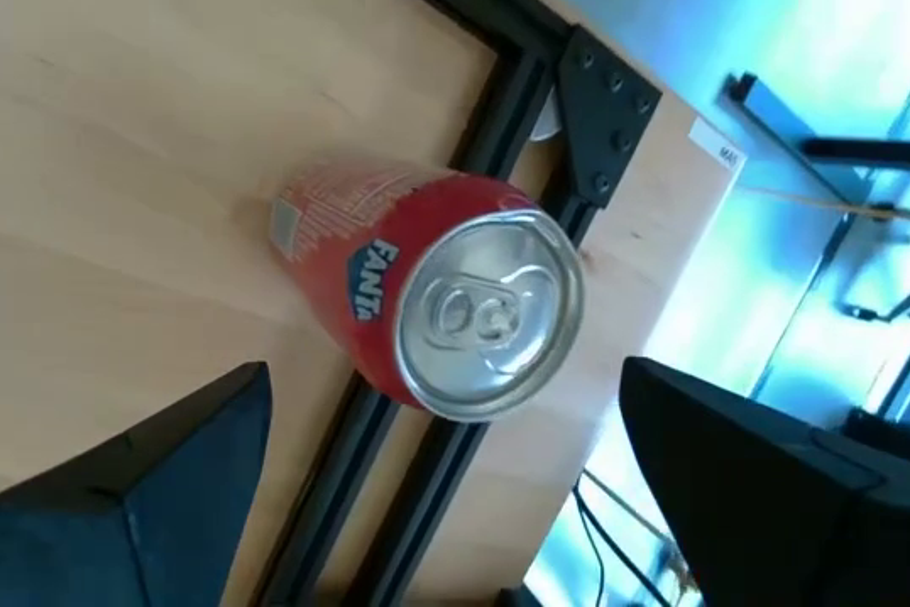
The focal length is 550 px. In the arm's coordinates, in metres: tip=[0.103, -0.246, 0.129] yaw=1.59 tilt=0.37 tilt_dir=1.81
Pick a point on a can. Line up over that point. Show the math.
Can: pixel (428, 259)
Spot straight below the gripper: (411, 366)
Error right in the picture ≈ 0.003 m
Error up in the picture ≈ 0.024 m
Picture right, in the arm's axes = (cos(yaw), sin(yaw)) = (cos(1.59), sin(1.59)) = (-0.019, 1.000)
Picture up, in the arm's axes = (-sin(yaw), cos(yaw)) = (-1.000, -0.019)
Move = error right × picture right + error up × picture up = 0.003 × (-0.019, 1.000) + 0.024 × (-1.000, -0.019) = (-0.024, 0.003) m
Target = tip + move = (0.103, -0.246) + (-0.024, 0.003) = (0.079, -0.243) m
Distance to move = √((-0.024)² + 0.003²) = 0.024 m
Lined up already (within 0.02 m)? 0.024 ≥ 0.02, so no
